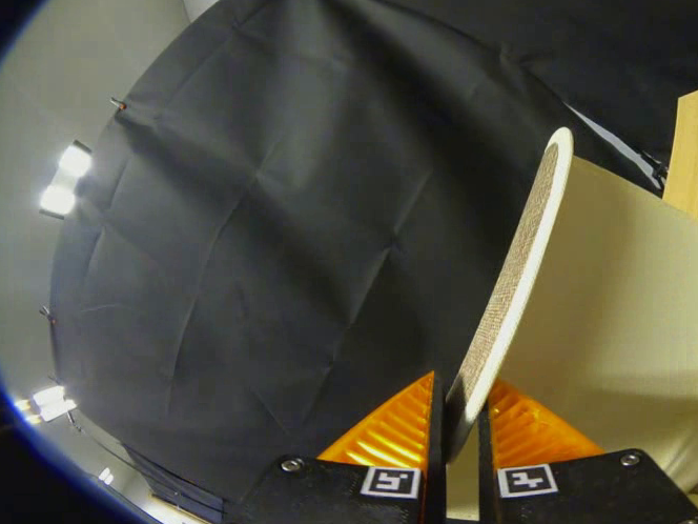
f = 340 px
The spot at pixel [552, 7] — depth, in meters? Roughly 0.506 m from the viewpoint.
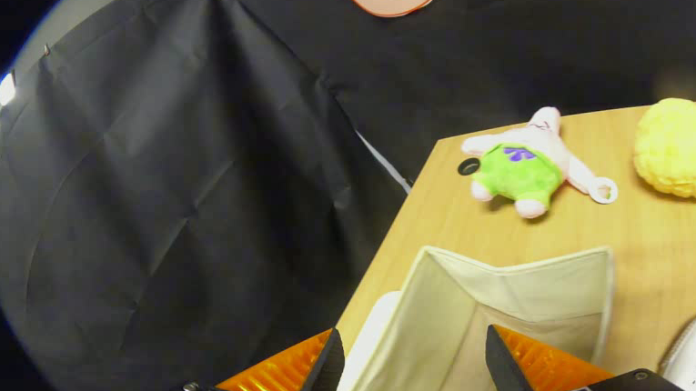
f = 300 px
The spot at pixel [264, 123] — depth, in meters? Roughly 0.989 m from the viewpoint.
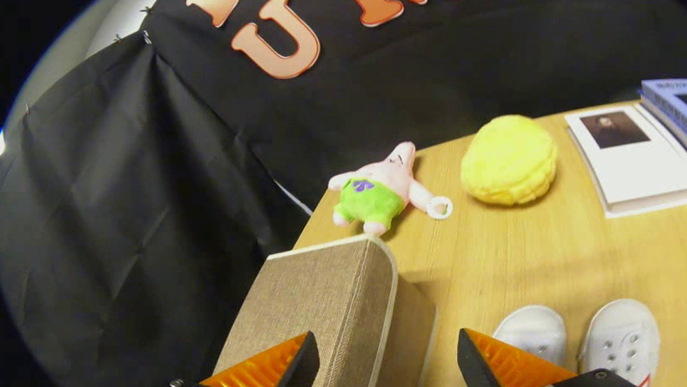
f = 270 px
The tan fabric storage box located at [333, 337] — depth, in meters? Roughly 0.194 m from the viewpoint.
